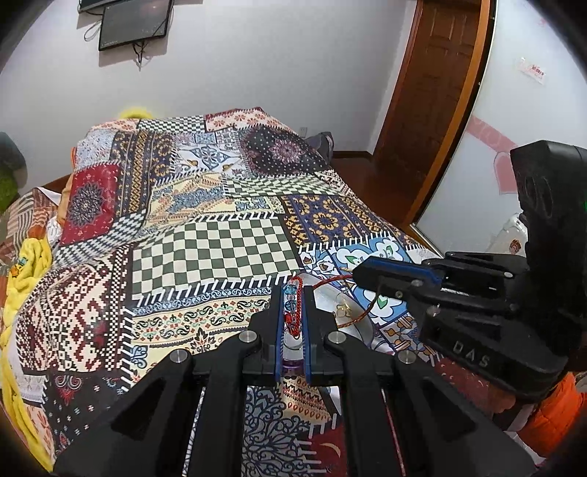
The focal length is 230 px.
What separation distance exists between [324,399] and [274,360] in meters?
0.13

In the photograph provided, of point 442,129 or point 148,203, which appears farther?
point 442,129

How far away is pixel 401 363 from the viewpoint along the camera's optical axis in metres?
0.06

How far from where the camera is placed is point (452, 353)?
0.218 ft

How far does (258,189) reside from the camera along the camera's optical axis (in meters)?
0.41

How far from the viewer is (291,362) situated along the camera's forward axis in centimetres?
15.2

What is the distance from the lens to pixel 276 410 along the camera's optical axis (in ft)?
0.46

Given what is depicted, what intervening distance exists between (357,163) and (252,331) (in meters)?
2.26

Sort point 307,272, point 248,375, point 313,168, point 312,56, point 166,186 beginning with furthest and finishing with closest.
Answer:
point 312,56 → point 313,168 → point 166,186 → point 307,272 → point 248,375

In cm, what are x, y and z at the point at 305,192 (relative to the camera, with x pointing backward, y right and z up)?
(-40.7, 1.9, 8.1)

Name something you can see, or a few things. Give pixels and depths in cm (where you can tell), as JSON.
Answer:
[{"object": "patchwork bedspread", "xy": [217, 257], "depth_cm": 25.6}, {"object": "beaded red bracelet", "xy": [292, 308]}]

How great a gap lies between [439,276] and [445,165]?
1.18 metres

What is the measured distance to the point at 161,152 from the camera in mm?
482

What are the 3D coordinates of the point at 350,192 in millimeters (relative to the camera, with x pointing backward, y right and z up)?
(-575, 147, 115)

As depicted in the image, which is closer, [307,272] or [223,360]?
[223,360]

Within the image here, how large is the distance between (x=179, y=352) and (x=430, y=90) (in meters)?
2.11

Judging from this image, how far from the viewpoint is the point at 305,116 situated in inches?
62.28

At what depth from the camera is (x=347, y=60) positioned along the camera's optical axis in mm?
1342
